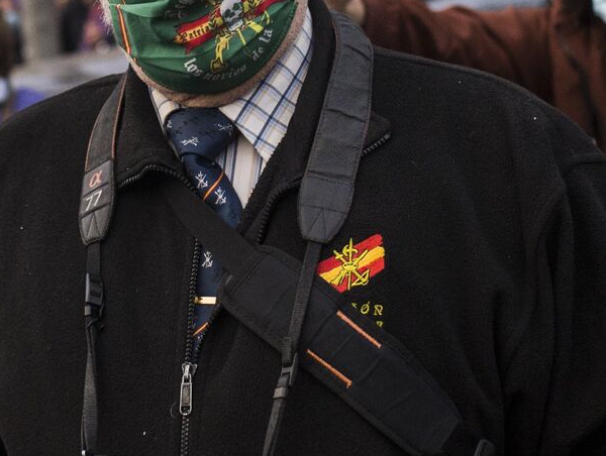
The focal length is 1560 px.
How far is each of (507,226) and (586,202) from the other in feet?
0.37

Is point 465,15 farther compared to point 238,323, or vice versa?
point 465,15

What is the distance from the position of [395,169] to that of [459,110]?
0.14 meters

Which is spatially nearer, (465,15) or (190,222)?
(190,222)

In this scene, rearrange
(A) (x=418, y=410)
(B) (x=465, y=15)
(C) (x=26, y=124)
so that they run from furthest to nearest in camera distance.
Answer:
1. (B) (x=465, y=15)
2. (C) (x=26, y=124)
3. (A) (x=418, y=410)

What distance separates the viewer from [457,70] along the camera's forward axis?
2.12 metres

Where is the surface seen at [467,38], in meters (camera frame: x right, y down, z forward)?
(0.37, -0.42, 3.45)

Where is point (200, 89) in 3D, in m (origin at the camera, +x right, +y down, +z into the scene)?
(-0.13, -0.18, 2.05)

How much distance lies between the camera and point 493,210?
77.8 inches

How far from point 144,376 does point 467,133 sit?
0.52 meters

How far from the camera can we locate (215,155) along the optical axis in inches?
82.0

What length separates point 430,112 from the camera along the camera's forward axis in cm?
205

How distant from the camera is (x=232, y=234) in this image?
195 cm

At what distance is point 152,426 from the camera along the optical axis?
1.98m

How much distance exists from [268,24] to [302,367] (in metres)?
0.46

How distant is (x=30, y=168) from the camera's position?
2.19 metres

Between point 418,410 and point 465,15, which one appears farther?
point 465,15

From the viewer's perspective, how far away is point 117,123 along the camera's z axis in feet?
7.02

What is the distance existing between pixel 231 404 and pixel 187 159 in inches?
13.7

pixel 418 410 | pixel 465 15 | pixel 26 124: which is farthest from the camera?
pixel 465 15

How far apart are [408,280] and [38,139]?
61cm

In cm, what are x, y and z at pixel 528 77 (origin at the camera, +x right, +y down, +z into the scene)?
(52, -34, 353)

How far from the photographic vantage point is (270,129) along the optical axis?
2.07 meters
